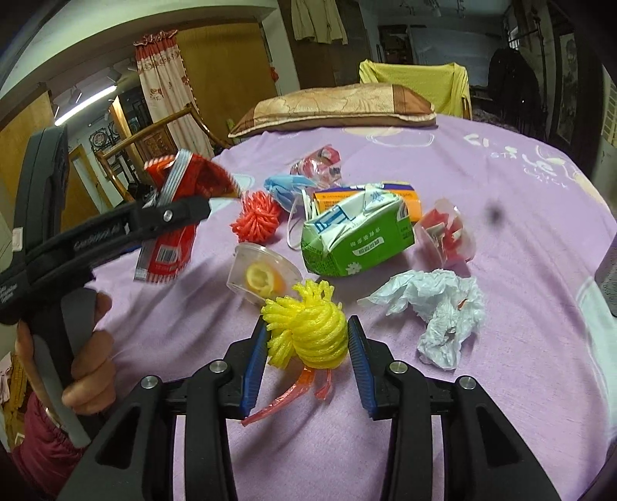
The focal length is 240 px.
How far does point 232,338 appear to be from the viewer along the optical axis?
16.8 cm

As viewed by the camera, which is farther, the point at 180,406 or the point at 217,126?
the point at 217,126

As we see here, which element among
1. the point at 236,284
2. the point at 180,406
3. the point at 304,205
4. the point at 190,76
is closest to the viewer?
the point at 180,406

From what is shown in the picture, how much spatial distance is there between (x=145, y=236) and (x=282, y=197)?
16.4 centimetres

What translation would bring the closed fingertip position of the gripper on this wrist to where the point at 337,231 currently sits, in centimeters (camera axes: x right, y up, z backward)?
(1.6, 5.6, -1.4)

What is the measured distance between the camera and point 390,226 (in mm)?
157

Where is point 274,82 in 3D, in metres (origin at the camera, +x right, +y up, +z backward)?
(-0.393, 1.994, -2.037)

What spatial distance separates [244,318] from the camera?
18.1 centimetres

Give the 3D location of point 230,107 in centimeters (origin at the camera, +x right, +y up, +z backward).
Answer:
(-74.0, 144.3, -176.2)

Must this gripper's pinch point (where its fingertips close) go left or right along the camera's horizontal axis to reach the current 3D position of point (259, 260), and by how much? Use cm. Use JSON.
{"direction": "left", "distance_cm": 3.7}

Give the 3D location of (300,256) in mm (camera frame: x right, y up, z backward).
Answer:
(-9, 6, -220)

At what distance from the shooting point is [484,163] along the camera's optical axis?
0.293 meters

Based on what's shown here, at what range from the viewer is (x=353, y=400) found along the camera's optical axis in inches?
4.77

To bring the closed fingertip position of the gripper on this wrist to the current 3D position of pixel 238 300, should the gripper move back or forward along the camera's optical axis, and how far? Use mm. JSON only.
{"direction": "forward", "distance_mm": 66}

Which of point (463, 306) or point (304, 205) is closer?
point (463, 306)

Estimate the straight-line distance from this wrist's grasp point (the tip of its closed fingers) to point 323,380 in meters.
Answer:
0.035

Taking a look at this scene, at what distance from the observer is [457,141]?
0.378 metres

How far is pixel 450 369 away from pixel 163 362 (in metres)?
0.212

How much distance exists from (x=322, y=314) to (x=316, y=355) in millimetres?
20

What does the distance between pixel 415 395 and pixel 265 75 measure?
279.7cm

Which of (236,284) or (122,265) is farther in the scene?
(122,265)

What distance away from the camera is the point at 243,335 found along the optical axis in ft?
0.553

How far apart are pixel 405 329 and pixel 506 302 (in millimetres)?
90

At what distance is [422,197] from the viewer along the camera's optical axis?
0.252 metres

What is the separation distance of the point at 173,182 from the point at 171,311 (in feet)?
0.425

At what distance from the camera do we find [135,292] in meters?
0.227

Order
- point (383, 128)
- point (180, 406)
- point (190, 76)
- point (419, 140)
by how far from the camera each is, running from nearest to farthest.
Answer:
point (180, 406) → point (419, 140) → point (383, 128) → point (190, 76)
